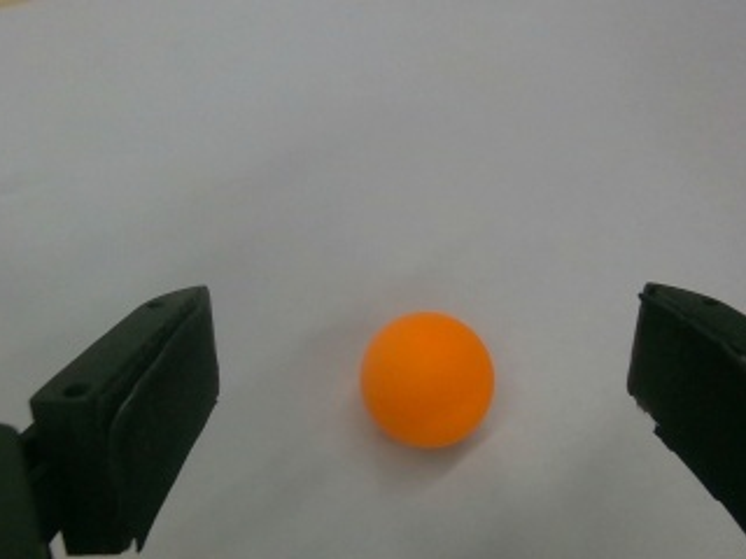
Question: How wide must the gripper open to fit around the orange ball at (425, 362) in mm? Answer in a sentence.
Answer: Edge to edge, the orange ball at (425, 362) spans 38 mm.

